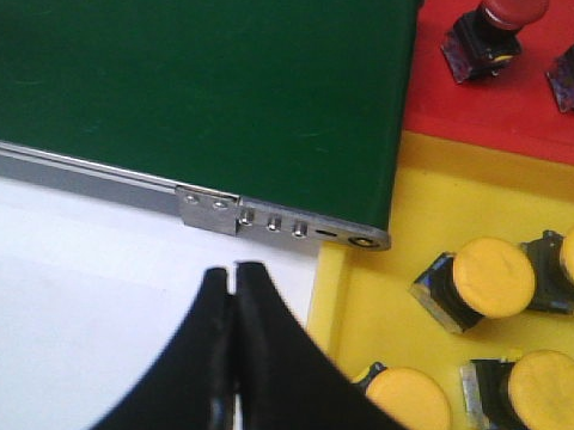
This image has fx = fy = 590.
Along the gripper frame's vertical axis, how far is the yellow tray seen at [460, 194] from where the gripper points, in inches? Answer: 3.4 inches down.
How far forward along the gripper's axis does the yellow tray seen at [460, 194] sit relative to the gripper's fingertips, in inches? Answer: 9.6 inches.
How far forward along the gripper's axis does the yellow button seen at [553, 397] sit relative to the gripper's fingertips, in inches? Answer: 4.3 inches.
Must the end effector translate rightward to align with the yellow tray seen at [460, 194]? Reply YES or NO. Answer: YES.
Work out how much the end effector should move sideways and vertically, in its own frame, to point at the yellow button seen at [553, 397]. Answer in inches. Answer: 5.5 inches to the right, then 4.8 inches down.
